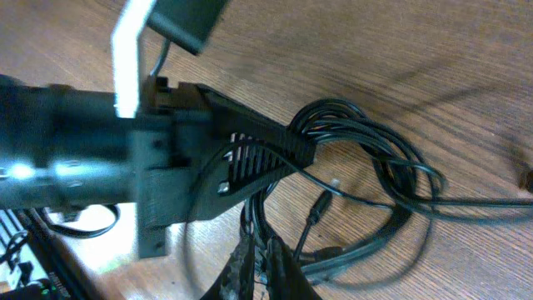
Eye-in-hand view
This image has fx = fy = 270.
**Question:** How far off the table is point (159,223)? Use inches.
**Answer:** 5.4 in

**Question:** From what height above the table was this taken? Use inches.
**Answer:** 8.5 in

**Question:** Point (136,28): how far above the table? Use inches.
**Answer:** 6.1 in

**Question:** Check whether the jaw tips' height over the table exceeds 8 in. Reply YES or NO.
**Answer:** NO

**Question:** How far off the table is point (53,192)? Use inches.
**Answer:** 6.1 in

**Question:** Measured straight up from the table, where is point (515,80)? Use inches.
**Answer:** 0.0 in

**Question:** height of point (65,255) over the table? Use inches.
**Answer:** 0.0 in

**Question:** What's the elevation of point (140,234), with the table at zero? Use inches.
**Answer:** 5.5 in

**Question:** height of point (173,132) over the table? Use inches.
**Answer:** 5.6 in

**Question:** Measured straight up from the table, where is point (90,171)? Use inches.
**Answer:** 5.9 in

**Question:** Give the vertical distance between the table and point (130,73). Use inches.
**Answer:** 6.0 in

